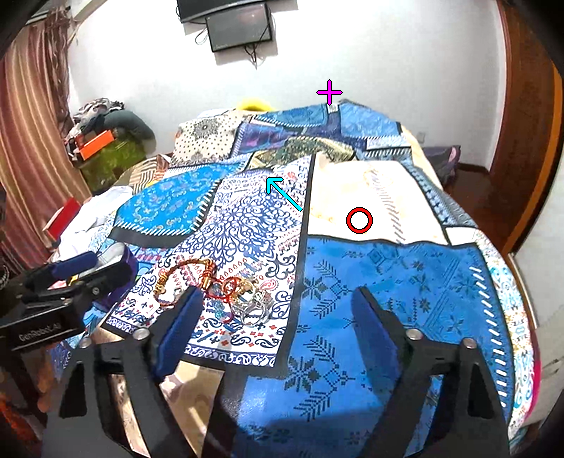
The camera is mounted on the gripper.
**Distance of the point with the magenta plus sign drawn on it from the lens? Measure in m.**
1.193 m

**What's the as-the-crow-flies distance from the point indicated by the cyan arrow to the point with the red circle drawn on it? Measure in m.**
0.130 m

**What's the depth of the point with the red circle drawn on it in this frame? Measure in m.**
0.225 m

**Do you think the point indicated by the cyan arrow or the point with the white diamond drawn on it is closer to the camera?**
the point with the white diamond drawn on it

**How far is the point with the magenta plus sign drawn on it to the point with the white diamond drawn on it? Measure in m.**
1.506 m

